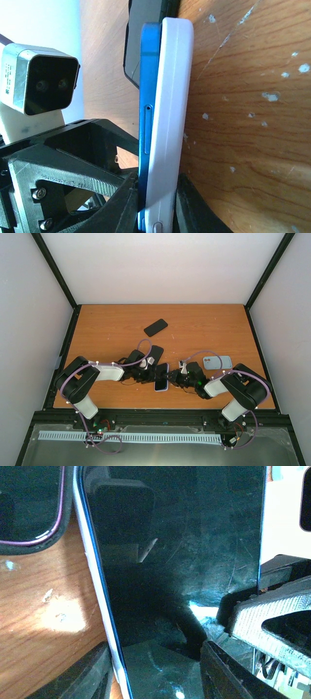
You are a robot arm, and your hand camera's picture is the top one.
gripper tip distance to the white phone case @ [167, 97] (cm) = 4.5
